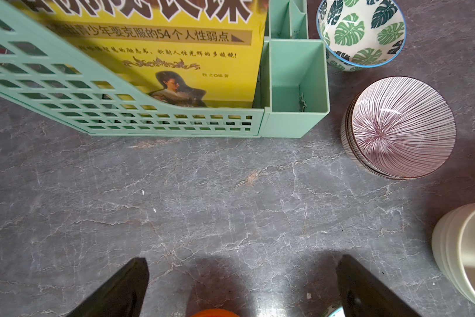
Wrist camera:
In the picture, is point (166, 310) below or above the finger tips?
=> Below
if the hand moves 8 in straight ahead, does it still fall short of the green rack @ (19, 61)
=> No
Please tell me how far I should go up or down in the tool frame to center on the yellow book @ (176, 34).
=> 9.5 cm up
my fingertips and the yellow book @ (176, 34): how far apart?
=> 13.9 cm
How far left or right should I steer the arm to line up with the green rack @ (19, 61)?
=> 15.6 cm to the left
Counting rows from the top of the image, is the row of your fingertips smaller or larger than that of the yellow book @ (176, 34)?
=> Larger
